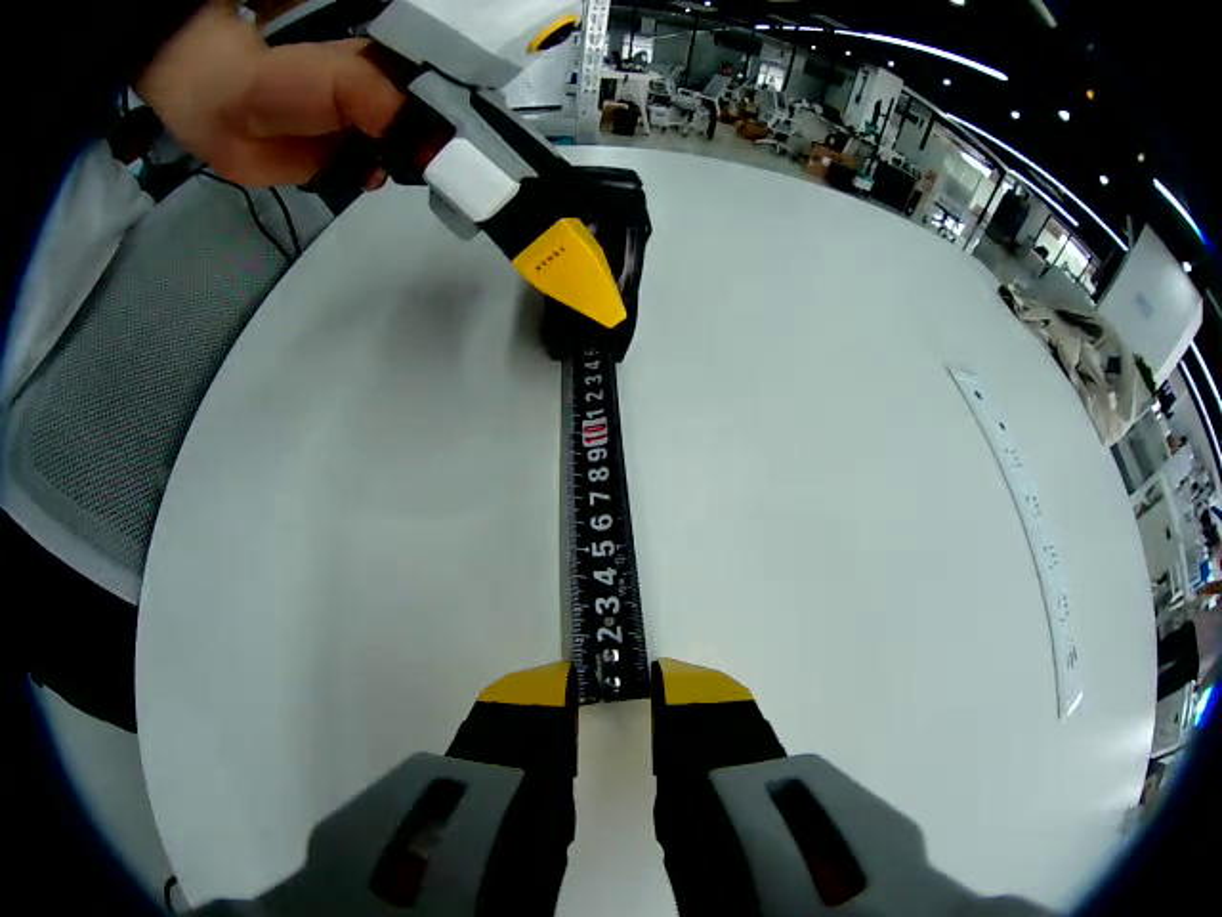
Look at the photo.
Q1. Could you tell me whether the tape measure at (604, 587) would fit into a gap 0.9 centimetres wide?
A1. No.

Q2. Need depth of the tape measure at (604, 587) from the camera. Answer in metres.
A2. 0.125

